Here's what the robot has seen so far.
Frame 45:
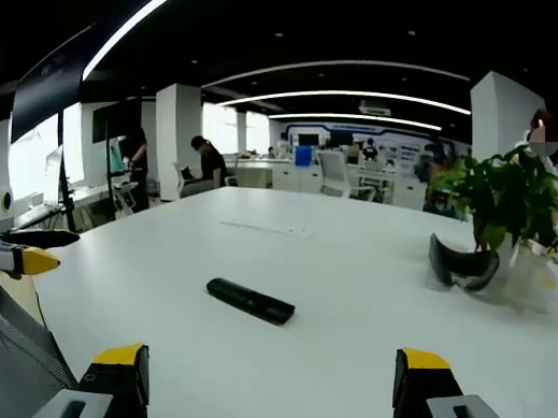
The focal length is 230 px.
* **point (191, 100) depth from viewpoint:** 3.53 metres
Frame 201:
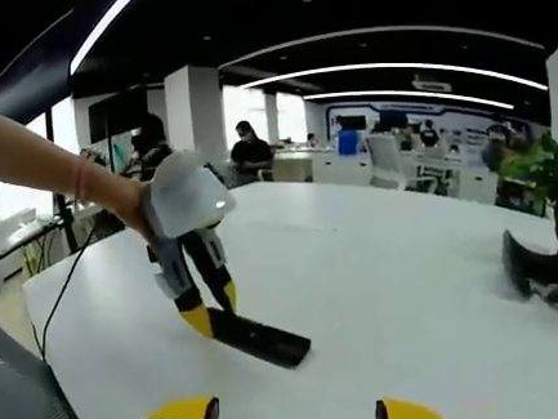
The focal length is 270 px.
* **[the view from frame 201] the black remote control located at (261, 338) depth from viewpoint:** 0.27 metres
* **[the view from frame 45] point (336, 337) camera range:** 0.25 metres
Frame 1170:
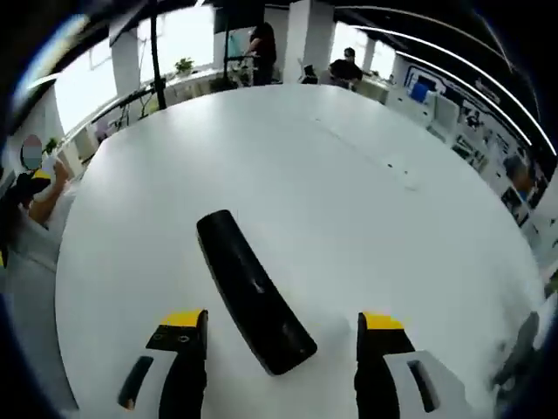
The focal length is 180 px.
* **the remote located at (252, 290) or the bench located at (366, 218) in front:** the remote
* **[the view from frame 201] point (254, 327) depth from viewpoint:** 0.28 metres
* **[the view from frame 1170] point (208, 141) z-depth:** 0.30 metres
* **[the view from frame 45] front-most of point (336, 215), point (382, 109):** point (336, 215)
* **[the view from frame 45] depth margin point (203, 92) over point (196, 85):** 0.61 metres
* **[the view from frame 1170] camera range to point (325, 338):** 0.12 metres
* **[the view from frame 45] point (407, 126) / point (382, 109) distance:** 0.74 metres
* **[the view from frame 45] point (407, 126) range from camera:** 4.72 metres
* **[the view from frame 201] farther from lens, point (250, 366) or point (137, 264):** point (137, 264)
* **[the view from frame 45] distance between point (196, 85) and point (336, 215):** 3.97 metres
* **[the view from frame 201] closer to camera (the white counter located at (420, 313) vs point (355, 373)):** point (355, 373)
